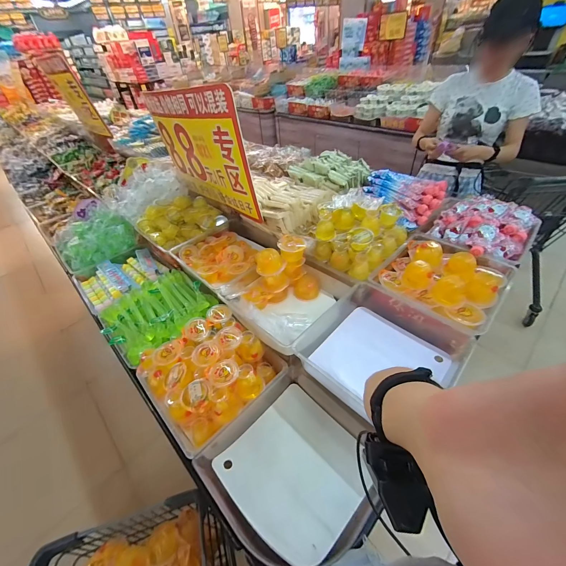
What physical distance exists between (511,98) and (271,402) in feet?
4.79

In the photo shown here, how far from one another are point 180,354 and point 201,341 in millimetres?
60

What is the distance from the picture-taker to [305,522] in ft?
1.73

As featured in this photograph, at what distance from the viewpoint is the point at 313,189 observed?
1028 millimetres

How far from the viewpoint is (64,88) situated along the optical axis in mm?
1514

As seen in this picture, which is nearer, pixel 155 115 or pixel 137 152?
pixel 155 115

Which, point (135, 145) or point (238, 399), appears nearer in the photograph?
point (238, 399)

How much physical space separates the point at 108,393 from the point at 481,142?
2.32m

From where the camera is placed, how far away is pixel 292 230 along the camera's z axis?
2.987 feet

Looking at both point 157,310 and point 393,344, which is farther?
point 157,310

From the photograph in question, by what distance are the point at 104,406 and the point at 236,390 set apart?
4.362 ft

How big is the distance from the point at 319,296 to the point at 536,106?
3.962ft

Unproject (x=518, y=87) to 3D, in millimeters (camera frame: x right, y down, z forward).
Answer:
(932, -773, 1059)

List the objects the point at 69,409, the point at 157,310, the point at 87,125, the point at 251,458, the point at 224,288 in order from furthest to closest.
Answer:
the point at 87,125
the point at 69,409
the point at 157,310
the point at 224,288
the point at 251,458

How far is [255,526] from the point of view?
52.6 centimetres

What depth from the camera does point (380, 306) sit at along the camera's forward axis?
803 mm

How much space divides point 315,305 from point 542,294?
1800mm

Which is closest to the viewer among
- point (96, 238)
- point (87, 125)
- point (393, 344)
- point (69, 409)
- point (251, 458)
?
point (251, 458)

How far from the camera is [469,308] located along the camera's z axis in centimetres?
68.1

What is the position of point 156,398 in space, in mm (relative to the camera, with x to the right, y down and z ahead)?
(-317, 289, 666)

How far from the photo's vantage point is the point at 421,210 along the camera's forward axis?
896 mm

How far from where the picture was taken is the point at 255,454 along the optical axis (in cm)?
62.6

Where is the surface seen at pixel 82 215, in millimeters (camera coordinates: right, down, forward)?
(-915, -310, 1220)
